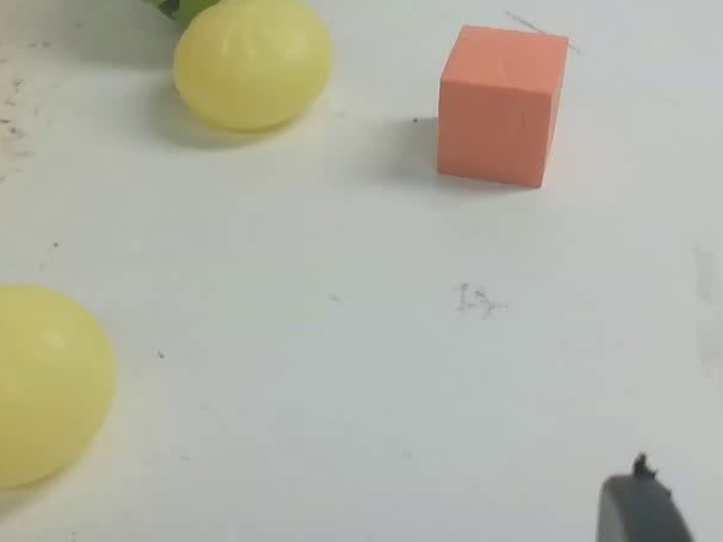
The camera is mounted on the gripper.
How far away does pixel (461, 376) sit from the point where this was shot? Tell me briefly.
29.0 centimeters.

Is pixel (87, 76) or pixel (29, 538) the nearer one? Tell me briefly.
The nearer one is pixel (29, 538).

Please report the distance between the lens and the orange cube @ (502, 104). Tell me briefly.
About 32.8 centimeters from the camera.

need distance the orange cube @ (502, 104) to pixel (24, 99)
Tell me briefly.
That's roughly 17.4 centimeters.

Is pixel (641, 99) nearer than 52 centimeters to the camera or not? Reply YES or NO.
YES.

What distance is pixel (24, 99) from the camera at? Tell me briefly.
The camera is 38.9 centimeters from pixel (24, 99).

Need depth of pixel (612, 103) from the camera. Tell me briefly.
It's about 37.8 centimeters away.

